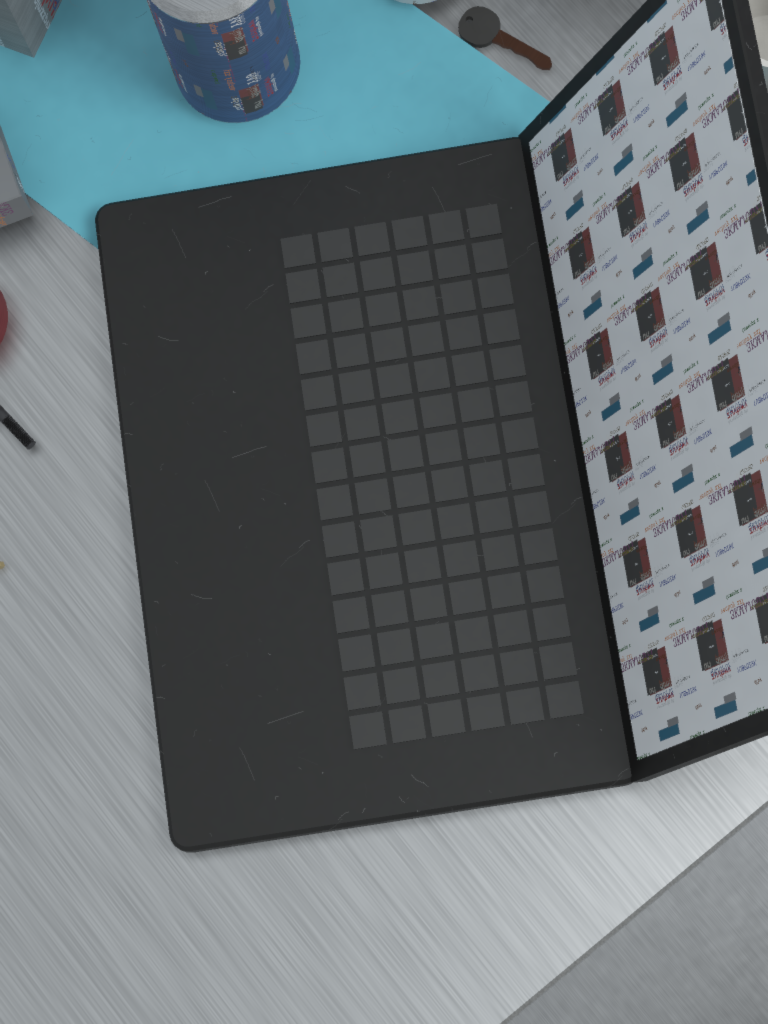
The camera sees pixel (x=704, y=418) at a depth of 0.965 m.
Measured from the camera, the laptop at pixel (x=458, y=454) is 1.082 m away.
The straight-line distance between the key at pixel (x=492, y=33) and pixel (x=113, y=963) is 0.510 m.
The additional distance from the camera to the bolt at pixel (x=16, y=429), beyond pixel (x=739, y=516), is 0.166 m.
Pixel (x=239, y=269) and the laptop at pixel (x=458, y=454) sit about 0.148 m from each other.
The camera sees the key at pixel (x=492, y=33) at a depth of 1.147 m.
